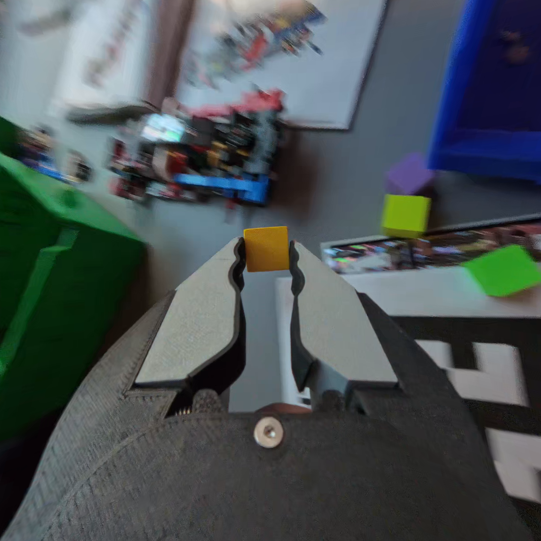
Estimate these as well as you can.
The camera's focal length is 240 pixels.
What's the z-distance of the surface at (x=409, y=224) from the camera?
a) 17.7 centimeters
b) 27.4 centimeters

a

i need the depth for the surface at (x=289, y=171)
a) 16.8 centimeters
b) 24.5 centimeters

b

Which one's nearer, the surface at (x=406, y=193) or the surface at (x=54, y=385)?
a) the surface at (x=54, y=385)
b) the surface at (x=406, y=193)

b

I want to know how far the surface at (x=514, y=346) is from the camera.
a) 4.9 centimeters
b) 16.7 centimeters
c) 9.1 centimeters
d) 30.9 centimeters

b

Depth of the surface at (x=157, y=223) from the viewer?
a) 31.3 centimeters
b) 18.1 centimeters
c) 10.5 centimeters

a

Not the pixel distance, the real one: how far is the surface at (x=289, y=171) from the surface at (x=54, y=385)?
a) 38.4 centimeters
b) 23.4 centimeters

a

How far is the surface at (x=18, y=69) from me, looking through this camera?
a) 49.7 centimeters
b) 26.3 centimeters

a

